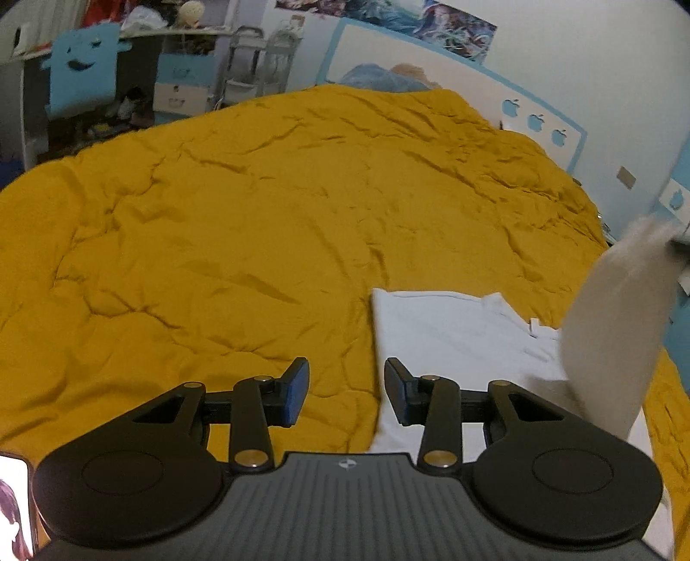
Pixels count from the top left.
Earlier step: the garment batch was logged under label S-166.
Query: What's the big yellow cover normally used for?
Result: It's used to cover a bed and keep a person warm.
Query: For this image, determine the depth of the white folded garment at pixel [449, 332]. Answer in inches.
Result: 14.0 inches
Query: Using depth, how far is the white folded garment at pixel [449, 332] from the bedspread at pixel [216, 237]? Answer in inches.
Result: 11.5 inches
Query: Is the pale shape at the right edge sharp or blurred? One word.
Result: Blurred
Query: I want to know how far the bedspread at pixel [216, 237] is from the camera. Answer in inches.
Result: 13.8 inches
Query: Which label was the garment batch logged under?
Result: Label S-166
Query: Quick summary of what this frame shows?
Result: A black two-fingered gripper is over a bed with a mustard-yellow cover and a white garment laid on it, with a blurred pale shape at the right and a cluttered desk behind.
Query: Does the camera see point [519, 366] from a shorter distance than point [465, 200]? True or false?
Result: True
